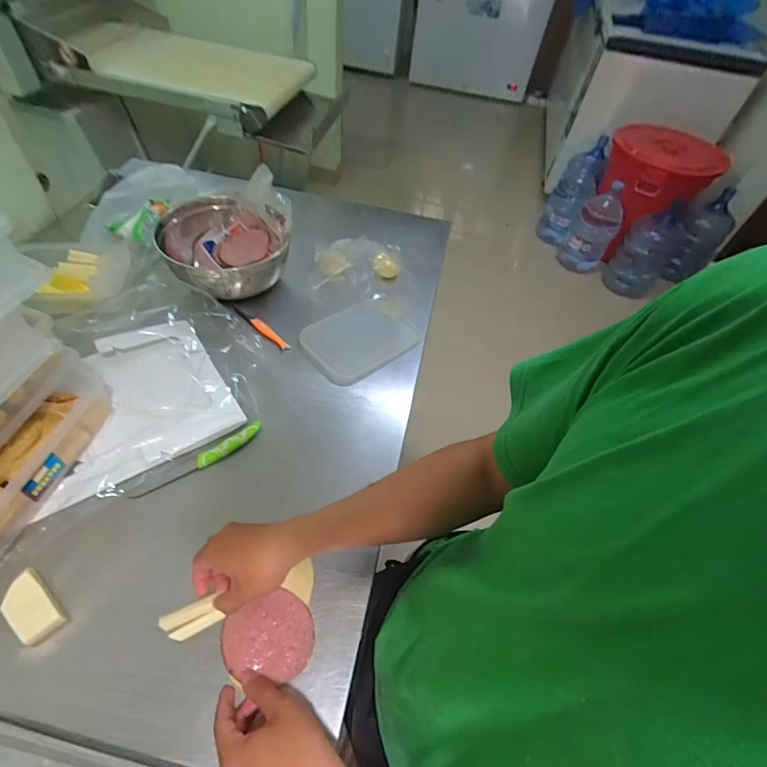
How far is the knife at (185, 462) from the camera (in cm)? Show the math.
Edges: (122, 495), (261, 430)
Real span parallel to the image plane ≈ 21.1 cm
Span in the image = √((261 − 122)² + (495 − 430)²) = 153 px
Focal length ≈ 410 px
Depth = focal length × real span / span in the image = 410 × 21.1 / 153 = 56.5 cm
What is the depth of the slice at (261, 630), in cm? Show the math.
Edges: (281, 587), (281, 683)
Real span parallel to the image plane ≈ 10.7 cm
Span in the image = 683 − 587 = 96 px
Depth = focal length × real span / span in the image = 410 × 10.7 / 96 = 45.7 cm
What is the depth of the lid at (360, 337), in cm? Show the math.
Edges: (315, 366), (407, 311)
Real span parallel to the image plane ≈ 18.9 cm
Span in the image = √((407 − 315)² + (366 − 311)²) = 107 px
Depth = focal length × real span / span in the image = 410 × 18.9 / 107 = 72.4 cm
